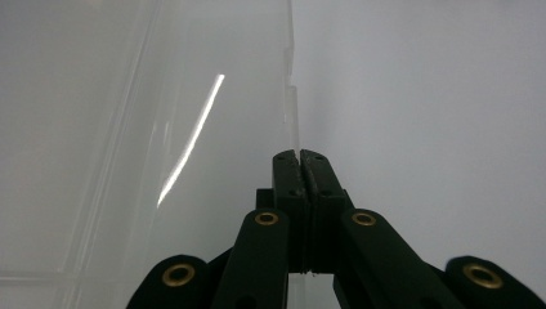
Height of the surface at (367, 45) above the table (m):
0.00
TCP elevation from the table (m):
0.04
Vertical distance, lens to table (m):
0.15
